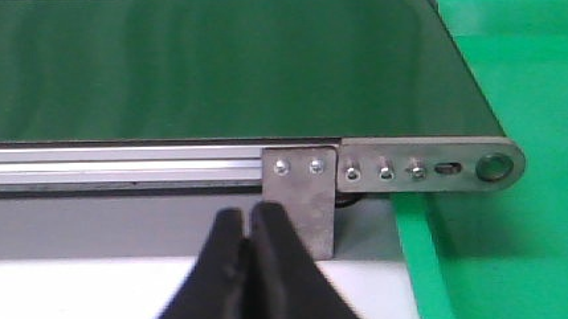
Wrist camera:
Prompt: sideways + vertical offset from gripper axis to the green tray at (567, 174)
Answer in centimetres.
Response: Right by 17.6 cm, then down by 10.8 cm.

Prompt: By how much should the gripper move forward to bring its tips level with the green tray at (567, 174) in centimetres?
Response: 22.9 cm.

